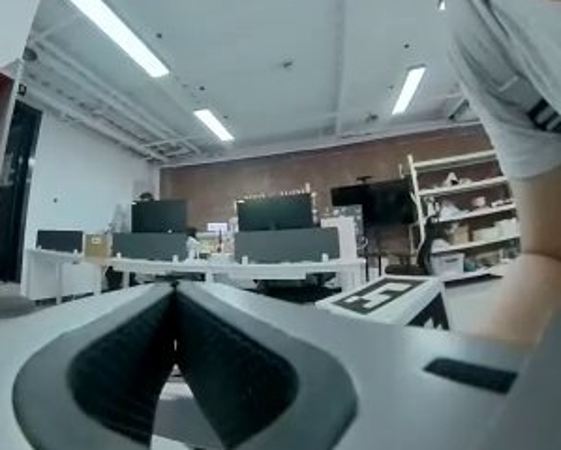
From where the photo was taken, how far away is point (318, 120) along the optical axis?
14.531 ft

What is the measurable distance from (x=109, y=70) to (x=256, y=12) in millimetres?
1726

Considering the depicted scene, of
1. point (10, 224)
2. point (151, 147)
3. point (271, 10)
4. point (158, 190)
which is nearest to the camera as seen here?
point (271, 10)

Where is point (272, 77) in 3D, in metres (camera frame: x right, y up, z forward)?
(-0.006, 1.763, 3.204)

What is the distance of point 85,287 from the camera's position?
10.528ft

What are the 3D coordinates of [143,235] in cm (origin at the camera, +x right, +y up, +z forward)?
(-122.7, -13.5, 241.3)

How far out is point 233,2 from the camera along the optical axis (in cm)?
192.6

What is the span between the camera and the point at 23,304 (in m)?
2.283

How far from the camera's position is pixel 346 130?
478.2cm

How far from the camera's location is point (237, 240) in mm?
2317

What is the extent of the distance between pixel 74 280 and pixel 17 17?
355.1 centimetres

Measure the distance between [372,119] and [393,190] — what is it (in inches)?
45.89

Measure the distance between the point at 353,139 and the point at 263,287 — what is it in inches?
121.11

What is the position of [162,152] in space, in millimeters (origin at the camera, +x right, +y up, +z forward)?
(-1930, 1180, 4321)

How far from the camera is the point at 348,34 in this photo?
2.466 m

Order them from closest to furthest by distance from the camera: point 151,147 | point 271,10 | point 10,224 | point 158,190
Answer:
point 271,10, point 10,224, point 151,147, point 158,190

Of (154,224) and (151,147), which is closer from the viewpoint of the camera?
(154,224)

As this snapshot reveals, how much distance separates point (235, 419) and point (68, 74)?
11.357 feet

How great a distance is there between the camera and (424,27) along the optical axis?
101.79 inches

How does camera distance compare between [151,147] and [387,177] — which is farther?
[387,177]

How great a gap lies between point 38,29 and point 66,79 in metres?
0.928

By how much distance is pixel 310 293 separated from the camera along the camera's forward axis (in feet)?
9.262
